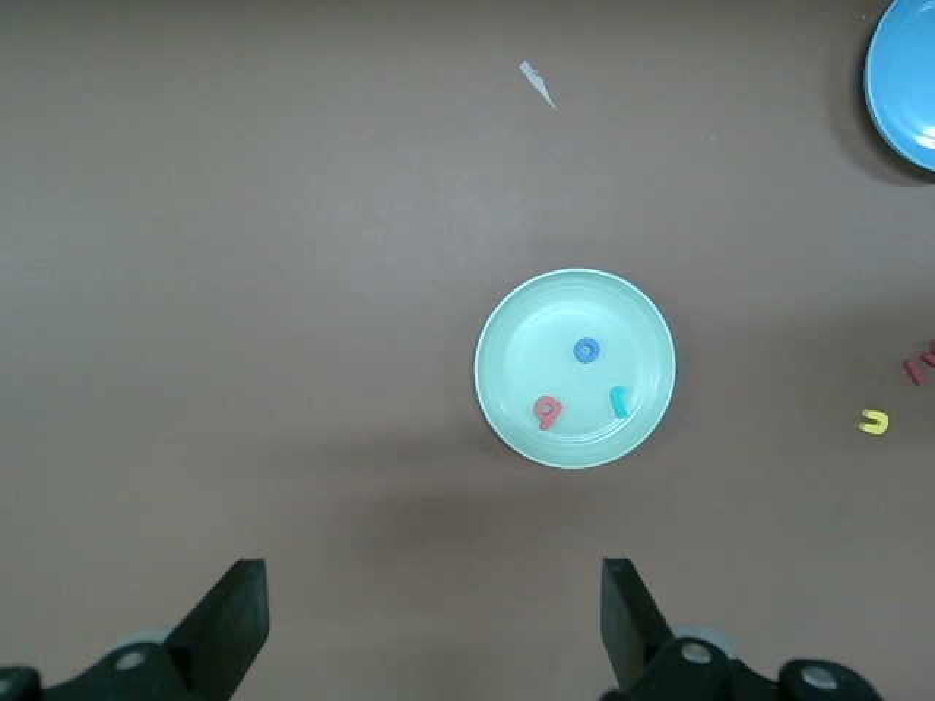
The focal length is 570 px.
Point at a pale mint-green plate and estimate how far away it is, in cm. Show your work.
Position in the image: (528, 361)
Endpoints: (475, 368), (675, 368)
Span in pixels = 675 - 475 = 200 px
Physical span: about 19.6 cm
Distance from the camera = focal length * physical span / span in pixels = 570 * 19.6 / 200 = 55.9 cm
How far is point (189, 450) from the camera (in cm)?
58.0
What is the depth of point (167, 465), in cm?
58.1
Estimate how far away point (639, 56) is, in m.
0.55
